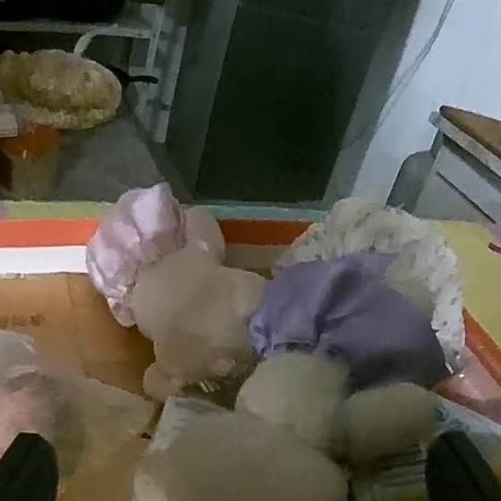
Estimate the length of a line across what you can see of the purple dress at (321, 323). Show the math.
True size ≈ 5.3 cm
Edge pixels: (249, 326), (429, 319)
Apparent size = √((429 - 249)² + (326 - 319)²) = 180 px
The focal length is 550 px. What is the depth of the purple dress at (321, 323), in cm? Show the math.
Distance = focal length · true size / apparent size = 550 · 5.3 / 180 = 16.2 cm
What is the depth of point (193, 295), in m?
0.20
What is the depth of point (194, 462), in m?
0.12
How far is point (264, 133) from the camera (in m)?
1.94
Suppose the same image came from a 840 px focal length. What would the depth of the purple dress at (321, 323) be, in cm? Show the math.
Distance = focal length · true size / apparent size = 840 · 5.3 / 180 = 24.7 cm
